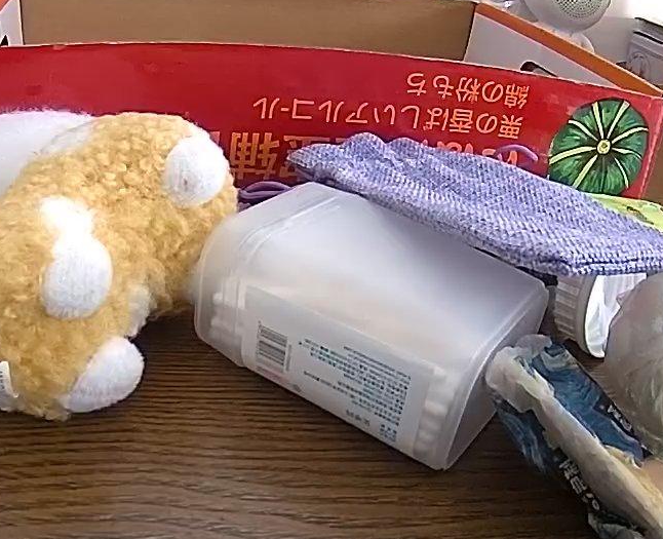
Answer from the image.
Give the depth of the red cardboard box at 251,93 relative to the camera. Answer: 0.297 m
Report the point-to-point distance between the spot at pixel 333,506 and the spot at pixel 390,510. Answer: 0.014 m
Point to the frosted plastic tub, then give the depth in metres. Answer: 354,323, 0.189 m
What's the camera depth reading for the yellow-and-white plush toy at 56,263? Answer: 0.169 m
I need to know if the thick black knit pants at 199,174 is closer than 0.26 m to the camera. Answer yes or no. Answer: Thick black knit pants not found
